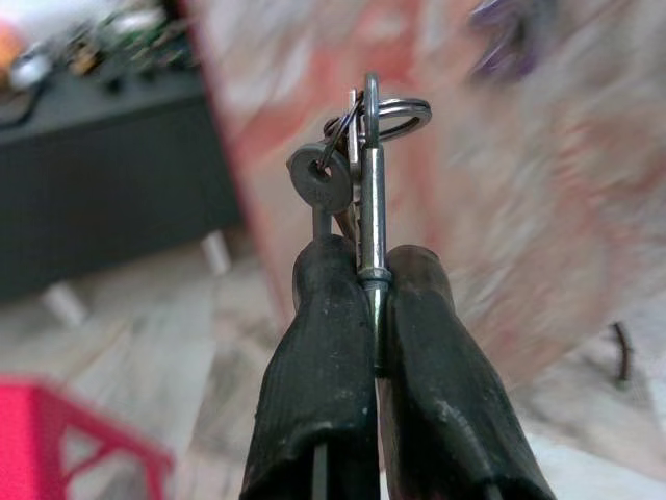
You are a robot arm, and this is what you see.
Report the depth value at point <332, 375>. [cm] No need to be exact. Somewhere near 6 cm.
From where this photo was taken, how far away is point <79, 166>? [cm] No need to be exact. Roughly 80 cm.
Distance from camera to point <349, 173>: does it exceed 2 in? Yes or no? yes
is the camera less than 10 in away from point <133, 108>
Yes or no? no
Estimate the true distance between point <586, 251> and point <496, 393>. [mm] I'd say 568 mm.
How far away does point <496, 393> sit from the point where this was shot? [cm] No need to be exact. Roughly 6 cm from the viewpoint.
